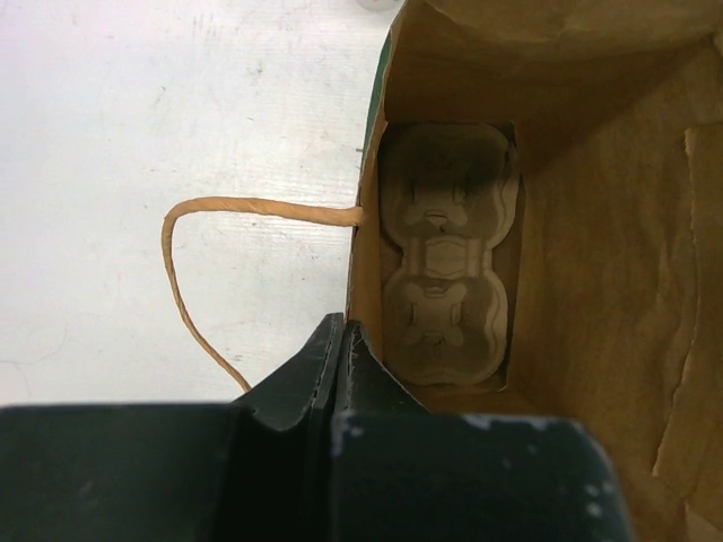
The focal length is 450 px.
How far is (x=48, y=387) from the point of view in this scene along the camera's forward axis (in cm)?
45.1

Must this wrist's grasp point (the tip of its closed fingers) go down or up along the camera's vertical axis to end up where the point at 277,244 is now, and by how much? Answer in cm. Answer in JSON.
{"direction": "up", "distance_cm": 4.7}

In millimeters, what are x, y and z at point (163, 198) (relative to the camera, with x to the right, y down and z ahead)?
(-192, -76, 433)

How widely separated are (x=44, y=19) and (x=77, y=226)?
8.09 inches

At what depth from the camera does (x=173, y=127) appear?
429 mm

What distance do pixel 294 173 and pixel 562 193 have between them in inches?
9.41

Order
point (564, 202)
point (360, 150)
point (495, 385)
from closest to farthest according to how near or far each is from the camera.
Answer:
point (564, 202)
point (495, 385)
point (360, 150)

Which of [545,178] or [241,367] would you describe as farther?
[241,367]

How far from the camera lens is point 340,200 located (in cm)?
42.1

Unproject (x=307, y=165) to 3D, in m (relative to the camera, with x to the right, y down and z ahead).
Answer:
(-0.049, -0.105, 0.421)

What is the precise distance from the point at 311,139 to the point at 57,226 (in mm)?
272

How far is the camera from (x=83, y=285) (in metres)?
0.443

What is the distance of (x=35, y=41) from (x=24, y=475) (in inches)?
22.06

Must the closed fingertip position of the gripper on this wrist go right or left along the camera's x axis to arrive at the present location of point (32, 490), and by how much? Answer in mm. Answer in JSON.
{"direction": "left", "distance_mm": 17}

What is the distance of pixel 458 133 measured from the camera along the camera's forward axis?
13.01 inches

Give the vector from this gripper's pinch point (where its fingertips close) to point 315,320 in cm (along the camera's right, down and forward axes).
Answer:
(-3.7, 2.5, 27.7)

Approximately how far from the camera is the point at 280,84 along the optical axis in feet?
1.376

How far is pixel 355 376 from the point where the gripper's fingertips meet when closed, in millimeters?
56

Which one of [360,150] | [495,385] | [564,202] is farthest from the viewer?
[360,150]

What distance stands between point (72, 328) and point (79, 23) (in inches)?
11.90

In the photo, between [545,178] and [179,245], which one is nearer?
[545,178]

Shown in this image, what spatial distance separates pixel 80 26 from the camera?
17.00 inches

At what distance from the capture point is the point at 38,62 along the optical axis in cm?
43.7

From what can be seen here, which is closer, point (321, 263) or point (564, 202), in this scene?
point (564, 202)

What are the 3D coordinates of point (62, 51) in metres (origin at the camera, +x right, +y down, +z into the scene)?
(-0.293, -0.222, 0.434)

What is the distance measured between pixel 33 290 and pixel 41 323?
0.034 meters

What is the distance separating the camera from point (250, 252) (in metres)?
0.428
